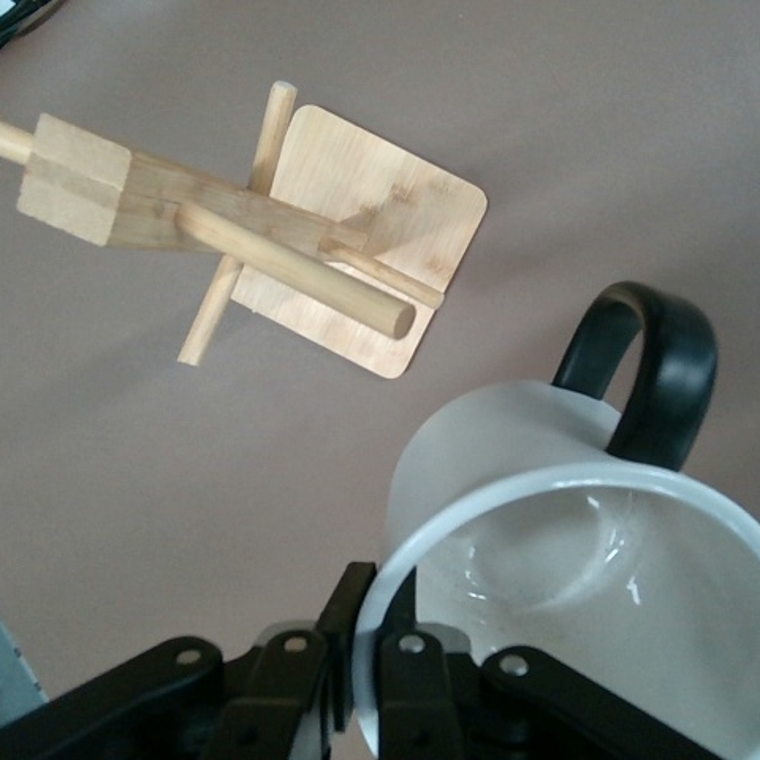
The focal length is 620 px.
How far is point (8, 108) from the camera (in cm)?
48.5
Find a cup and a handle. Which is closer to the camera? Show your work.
Cup: at (551, 529), depth ≈ 19.9 cm
Handle: at (667, 404), depth ≈ 11.3 cm
Comparison: 11.3 < 19.9
Answer: handle
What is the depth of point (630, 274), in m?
0.461
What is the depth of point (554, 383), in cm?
17.1
